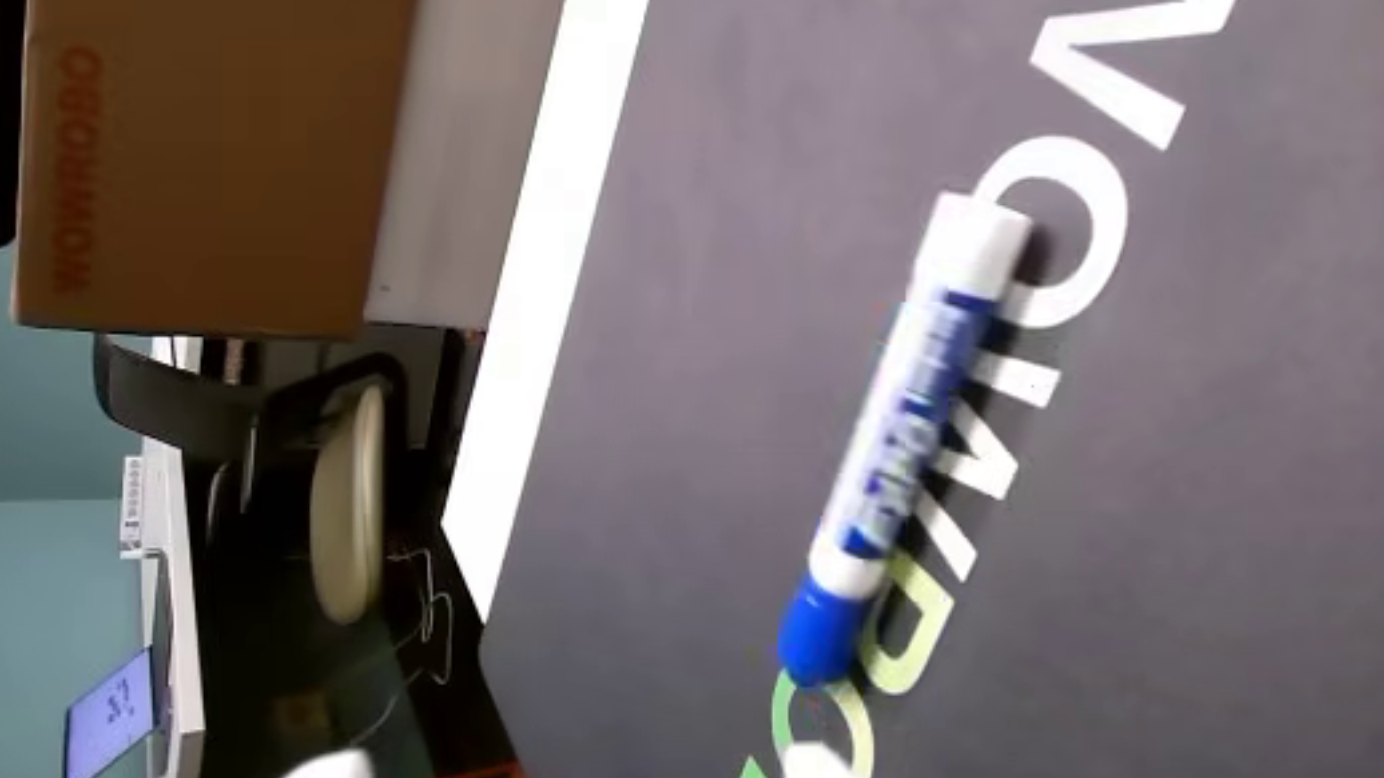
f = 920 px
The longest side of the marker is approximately 0.121 m.
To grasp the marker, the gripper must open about 0.018 m.
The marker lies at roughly 0.189 m from the camera.
